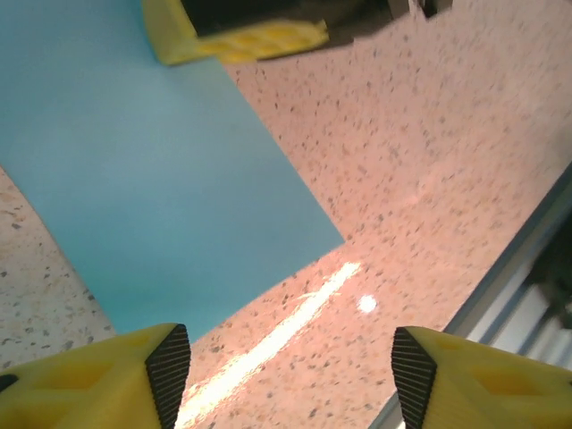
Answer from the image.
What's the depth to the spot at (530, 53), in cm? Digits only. 26.5
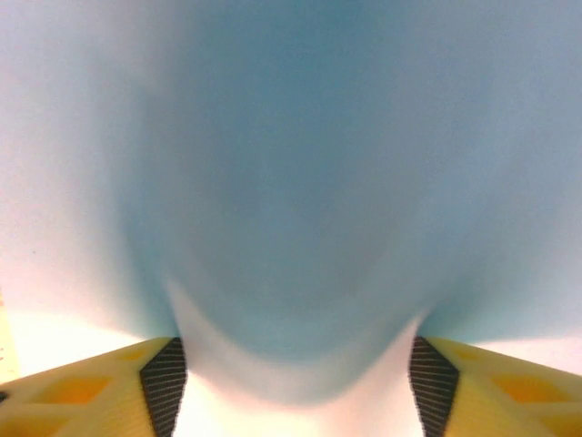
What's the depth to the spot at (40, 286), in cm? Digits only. 9.5
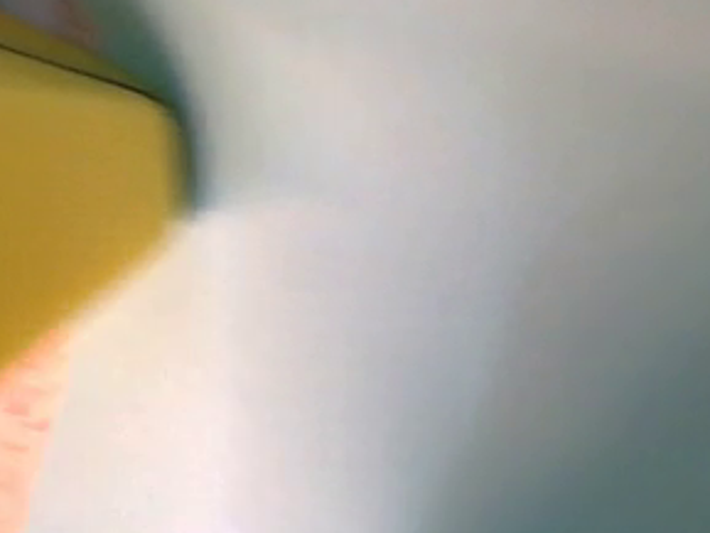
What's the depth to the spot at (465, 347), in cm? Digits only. 8.4
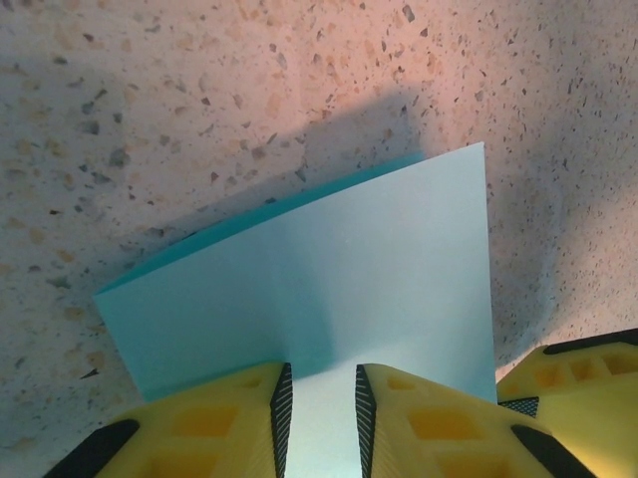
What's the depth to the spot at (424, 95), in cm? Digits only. 11.5
